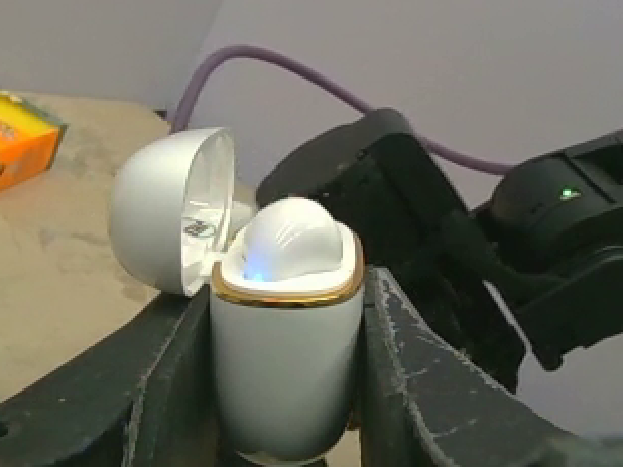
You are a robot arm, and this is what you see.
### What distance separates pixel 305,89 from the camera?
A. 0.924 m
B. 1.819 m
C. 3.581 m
A

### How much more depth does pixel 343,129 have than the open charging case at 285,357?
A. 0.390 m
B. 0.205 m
B

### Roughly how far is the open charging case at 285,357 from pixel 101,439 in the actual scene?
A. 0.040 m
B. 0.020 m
A

